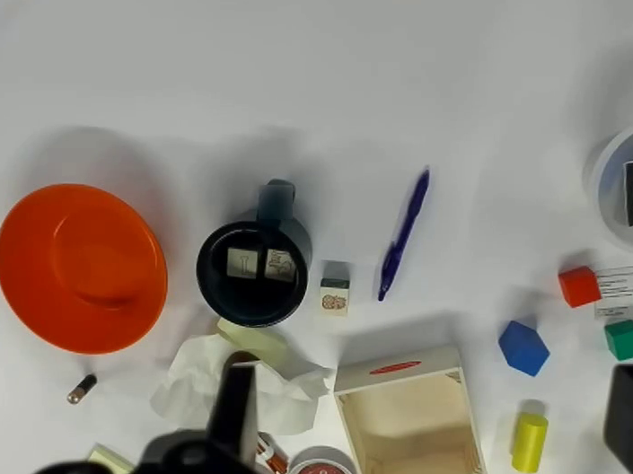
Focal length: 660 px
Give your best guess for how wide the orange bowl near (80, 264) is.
around 18.4 cm

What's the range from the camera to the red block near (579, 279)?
around 64.2 cm

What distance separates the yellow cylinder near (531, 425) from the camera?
around 70.5 cm

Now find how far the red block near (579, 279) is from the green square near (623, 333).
around 7.4 cm

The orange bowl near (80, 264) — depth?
around 71.4 cm

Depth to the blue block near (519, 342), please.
around 65.7 cm

